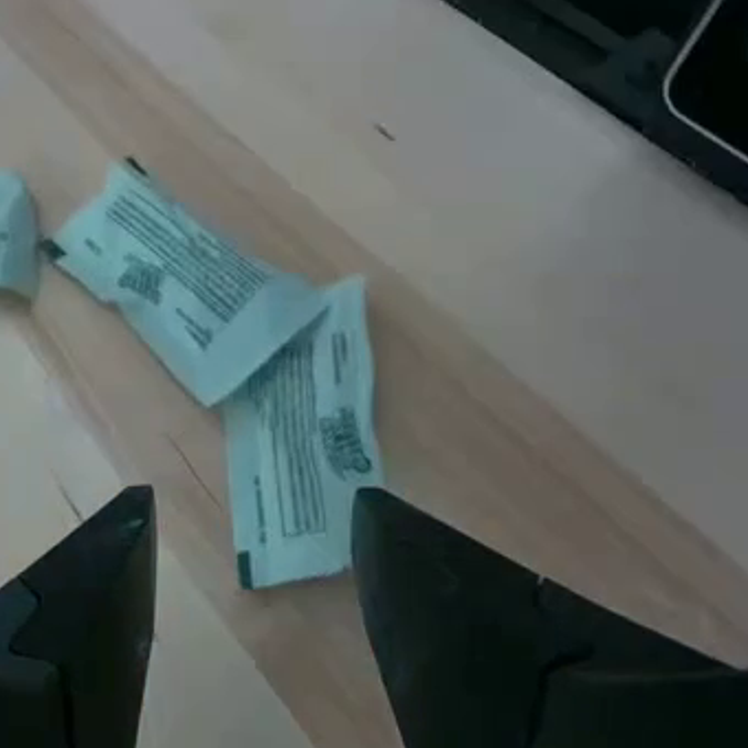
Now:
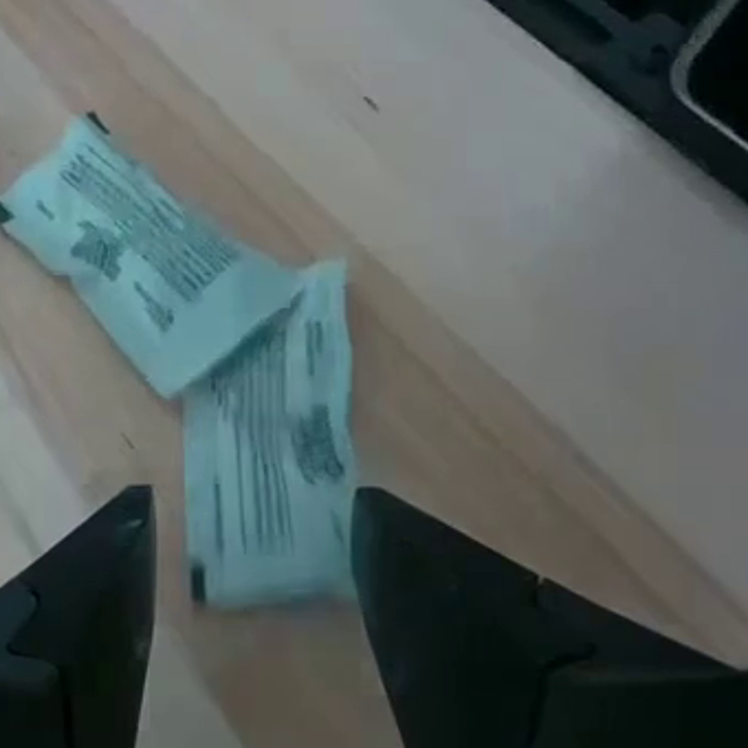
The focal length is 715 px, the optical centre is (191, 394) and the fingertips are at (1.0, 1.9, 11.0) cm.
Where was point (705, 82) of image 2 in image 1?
[682, 91]
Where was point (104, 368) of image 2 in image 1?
[152, 384]
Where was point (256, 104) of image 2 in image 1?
[279, 140]
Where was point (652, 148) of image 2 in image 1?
[648, 156]
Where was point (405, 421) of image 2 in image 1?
[426, 419]
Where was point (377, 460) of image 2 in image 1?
[401, 456]
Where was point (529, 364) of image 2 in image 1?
[539, 362]
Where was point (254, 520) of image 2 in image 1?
[292, 512]
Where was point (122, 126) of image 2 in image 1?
[157, 168]
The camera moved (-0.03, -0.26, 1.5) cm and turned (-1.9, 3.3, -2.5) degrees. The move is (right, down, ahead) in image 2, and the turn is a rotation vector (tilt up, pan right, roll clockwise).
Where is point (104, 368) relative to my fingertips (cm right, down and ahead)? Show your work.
Same point in image 1: (152, 384)
Lens distortion: small
Without the rotation = (152, 384) rotated by (1.9, -3.3, 2.5) degrees = (111, 358)
Shift in y = 358 − 368 = -10 px
Pixels from centre = 358 − 394 = -36 px
Depth = (focal length × move down − pixels from centre × move ahead) / shift = (715 × (-0.26) − (-36) × 1.5) / (-10) = (-185.9 − (-54)) / (-10) = -131.9 / (-10) = 13.2 cm
Right of the camera = (x − centre x) × depth / focal length = (104 − 191) × 13.2 / 715 = -1.6 cm
Down from the camera = (y − centre y) × depth / focal length = (368 − 394) × 13.2 / 715 = -0.5 cm
Offset = (right, down, depth) − fingertips = (-1.6, -0.5, 13.2) − (1.0, 1.9, 11.0) = (-2.6, -2.4, 2.2) cm
If I closed now, would that point be between the fingertips? no
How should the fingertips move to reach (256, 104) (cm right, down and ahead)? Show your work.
Same point in image 1: (279, 140)
Lens distortion: small
Without the rotation = (279, 140) rotated by (1.9, -3.3, 2.5) degrees = (250, 118)
Shift in y = 118 − 104 = 14 px
Pixels from centre = 118 − 394 = -276 px
Depth = (focal length × move down − pixels from centre × move ahead) / shift = (715 × (-0.26) − (-276) × 1.5) / 14 = (-185.9 − (-414)) / 14 = 228.1 / 14 = 16.3 cm
Right of the camera = (x − centre x) × depth / focal length = (256 − 191) × 16.3 / 715 = 1.5 cm
Down from the camera = (y − centre y) × depth / focal length = (104 − 394) × 16.3 / 715 = -6.6 cm
Offset = (right, down, depth) − fingertips = (1.5, -6.6, 16.3) − (1.0, 1.9, 11.0) = (0.5, -8.5, 5.3) cm
If I closed now, would that point be between the fingertips? no
